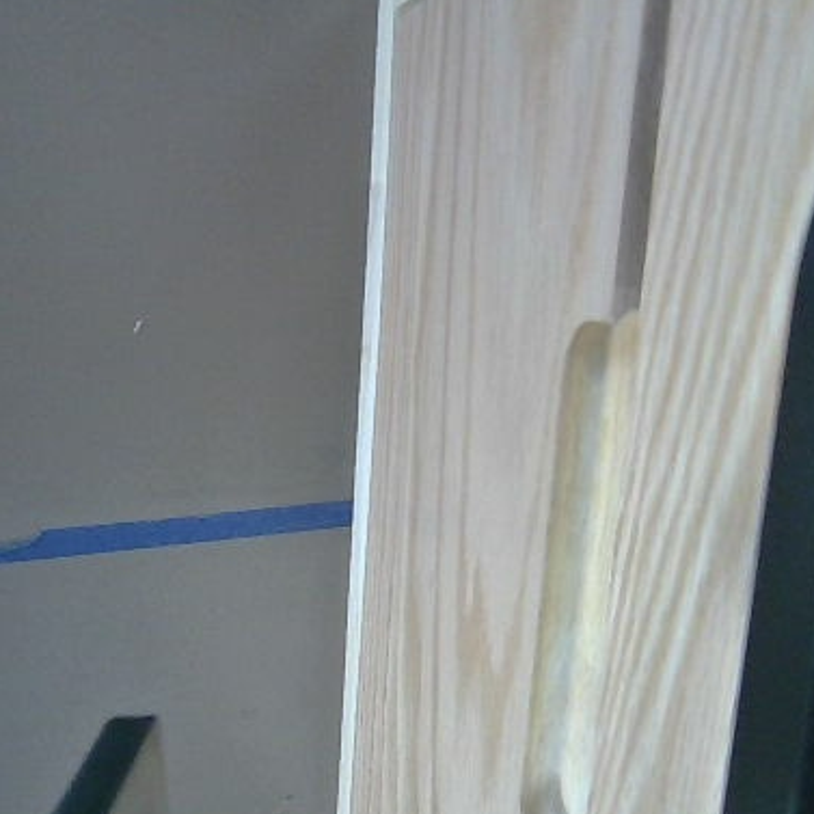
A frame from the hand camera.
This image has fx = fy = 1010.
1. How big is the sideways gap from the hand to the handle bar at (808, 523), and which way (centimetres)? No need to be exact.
right by 4
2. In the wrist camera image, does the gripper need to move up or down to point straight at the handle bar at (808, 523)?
up
